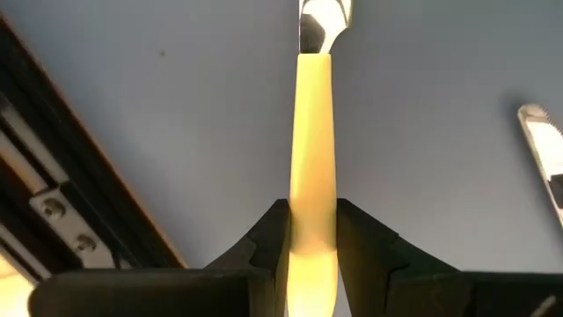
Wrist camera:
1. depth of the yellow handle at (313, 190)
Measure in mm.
approximately 94 mm
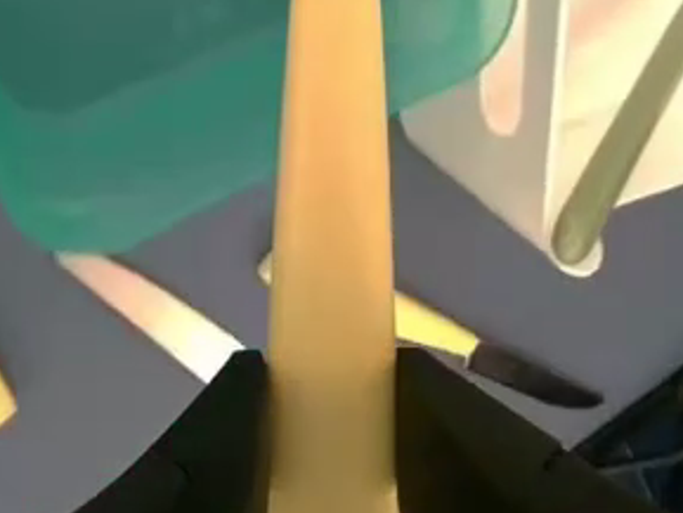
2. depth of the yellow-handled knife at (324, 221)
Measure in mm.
approximately 107 mm
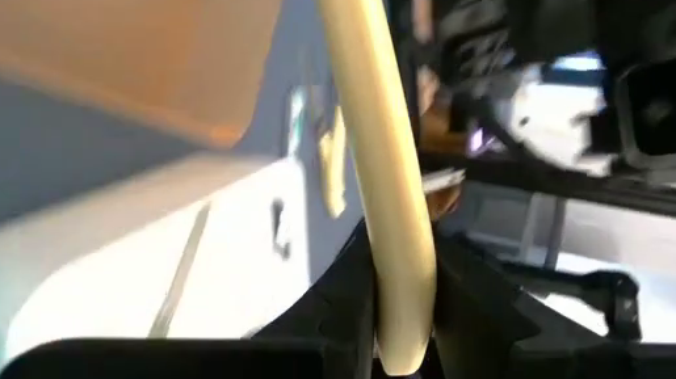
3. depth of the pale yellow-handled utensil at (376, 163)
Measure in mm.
approximately 85 mm
